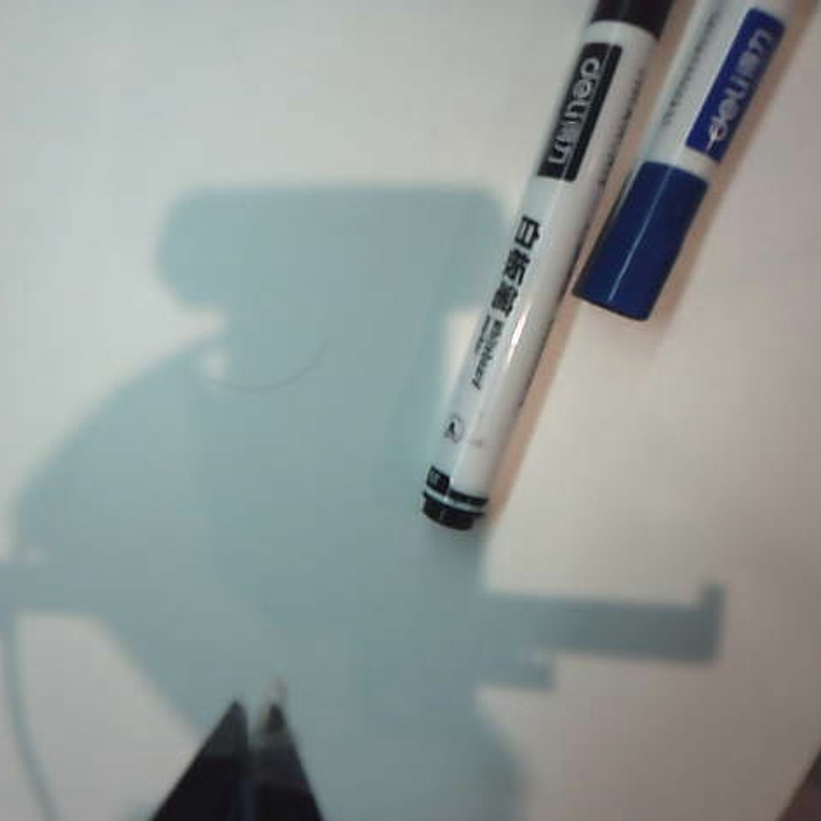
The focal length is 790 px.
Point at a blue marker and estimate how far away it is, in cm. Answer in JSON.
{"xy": [738, 33], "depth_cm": 15.9}
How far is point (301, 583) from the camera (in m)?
0.21
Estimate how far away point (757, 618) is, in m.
0.19
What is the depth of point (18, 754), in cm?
23.0
